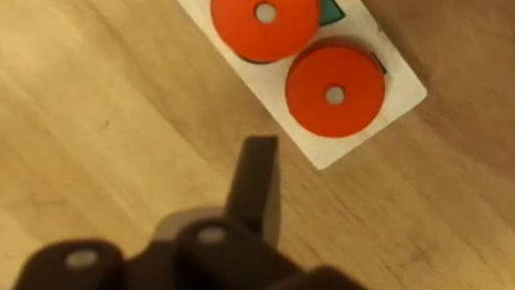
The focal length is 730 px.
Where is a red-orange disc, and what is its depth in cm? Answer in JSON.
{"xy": [333, 89], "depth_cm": 26.2}
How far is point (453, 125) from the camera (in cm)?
29.2
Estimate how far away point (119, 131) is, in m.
0.288
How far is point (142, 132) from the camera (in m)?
0.288
